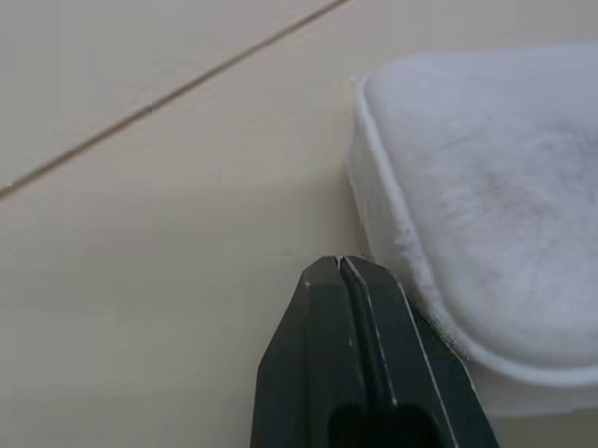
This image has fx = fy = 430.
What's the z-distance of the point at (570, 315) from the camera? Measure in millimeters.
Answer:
65 mm.
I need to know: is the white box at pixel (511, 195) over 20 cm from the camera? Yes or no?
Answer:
No.
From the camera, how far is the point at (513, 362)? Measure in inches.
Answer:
2.5 in.
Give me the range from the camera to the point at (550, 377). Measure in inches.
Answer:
2.5 in.
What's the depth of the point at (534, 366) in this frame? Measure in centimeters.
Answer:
6.4 cm.
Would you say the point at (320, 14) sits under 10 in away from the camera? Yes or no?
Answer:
Yes.
